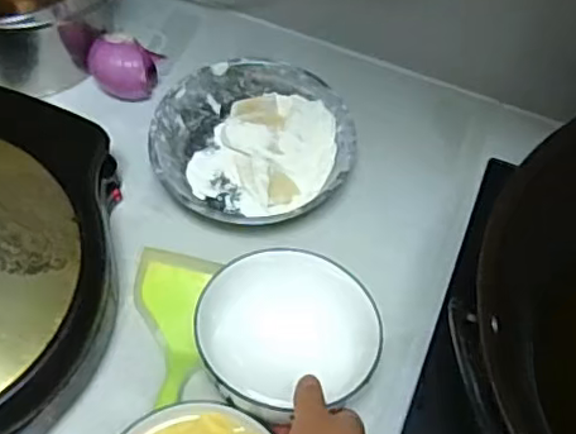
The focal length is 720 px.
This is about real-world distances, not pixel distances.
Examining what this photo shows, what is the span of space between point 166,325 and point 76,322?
0.310ft

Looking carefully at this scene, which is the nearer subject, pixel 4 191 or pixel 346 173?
pixel 4 191

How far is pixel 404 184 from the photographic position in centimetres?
67.6

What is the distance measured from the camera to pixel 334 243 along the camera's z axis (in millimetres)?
647

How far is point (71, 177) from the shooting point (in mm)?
588

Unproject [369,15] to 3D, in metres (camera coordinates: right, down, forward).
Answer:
(0.090, -0.223, 0.794)

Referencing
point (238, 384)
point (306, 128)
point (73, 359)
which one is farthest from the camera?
point (306, 128)

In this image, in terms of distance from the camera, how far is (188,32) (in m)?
0.798

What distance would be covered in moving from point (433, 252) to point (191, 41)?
35.4 cm

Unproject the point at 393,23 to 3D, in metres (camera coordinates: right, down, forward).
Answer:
(0.118, -0.215, 0.796)

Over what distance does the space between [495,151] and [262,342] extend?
0.303 meters

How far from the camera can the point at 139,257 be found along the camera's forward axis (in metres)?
0.633

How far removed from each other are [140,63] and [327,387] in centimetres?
35.4

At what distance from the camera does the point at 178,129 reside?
69.5cm

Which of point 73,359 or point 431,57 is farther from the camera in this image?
point 431,57

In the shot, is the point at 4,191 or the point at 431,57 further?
the point at 431,57

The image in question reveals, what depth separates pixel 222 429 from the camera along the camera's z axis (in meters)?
0.519

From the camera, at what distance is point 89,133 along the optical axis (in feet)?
2.028

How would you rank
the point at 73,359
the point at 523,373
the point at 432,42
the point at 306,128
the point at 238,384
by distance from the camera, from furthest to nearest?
the point at 432,42, the point at 306,128, the point at 238,384, the point at 73,359, the point at 523,373

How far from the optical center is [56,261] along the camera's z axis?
21.39 inches

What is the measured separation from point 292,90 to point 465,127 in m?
0.182

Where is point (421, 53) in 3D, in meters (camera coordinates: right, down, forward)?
(0.149, -0.182, 0.799)

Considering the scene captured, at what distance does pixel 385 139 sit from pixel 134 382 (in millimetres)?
318
